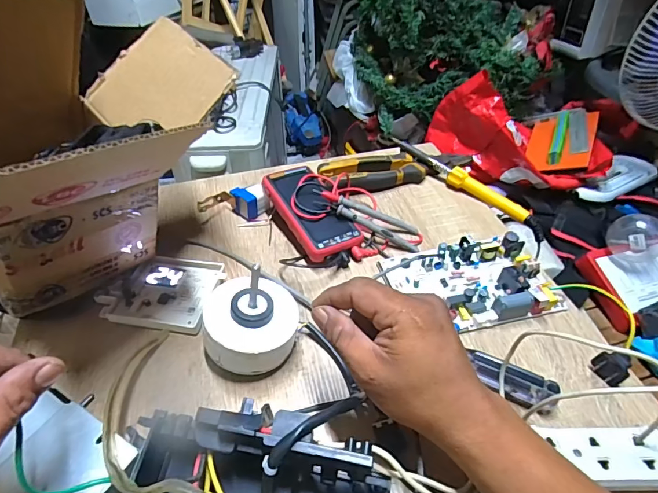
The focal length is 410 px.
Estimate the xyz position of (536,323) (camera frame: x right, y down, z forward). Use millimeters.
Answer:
(216, 81, 447)

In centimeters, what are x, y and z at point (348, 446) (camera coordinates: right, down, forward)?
(1.2, 12.7, 26.4)

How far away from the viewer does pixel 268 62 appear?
1403 mm

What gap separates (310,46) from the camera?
186.7 centimetres

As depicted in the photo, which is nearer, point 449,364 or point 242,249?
point 449,364

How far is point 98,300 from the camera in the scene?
0.453 metres

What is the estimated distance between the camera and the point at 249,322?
0.374 m

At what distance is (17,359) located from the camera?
23.1 cm

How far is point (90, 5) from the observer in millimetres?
1610

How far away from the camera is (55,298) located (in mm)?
408

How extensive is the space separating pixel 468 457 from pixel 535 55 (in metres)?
1.089

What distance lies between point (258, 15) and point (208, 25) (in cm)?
23.0

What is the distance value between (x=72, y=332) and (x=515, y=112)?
3.757 feet

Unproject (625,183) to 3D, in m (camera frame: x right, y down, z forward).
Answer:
(0.667, -0.143, 0.978)

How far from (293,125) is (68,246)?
1594 mm

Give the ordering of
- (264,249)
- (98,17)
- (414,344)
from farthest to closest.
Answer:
(98,17) → (264,249) → (414,344)

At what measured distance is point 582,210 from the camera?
0.983 meters

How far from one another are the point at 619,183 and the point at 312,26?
1.369 metres

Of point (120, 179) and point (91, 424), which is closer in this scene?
point (91, 424)

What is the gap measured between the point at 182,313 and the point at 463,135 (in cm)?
84.2

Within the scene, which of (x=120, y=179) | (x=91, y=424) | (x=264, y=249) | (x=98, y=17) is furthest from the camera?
(x=98, y=17)

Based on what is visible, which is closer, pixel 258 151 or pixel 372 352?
pixel 372 352

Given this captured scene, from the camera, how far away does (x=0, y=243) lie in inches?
12.66
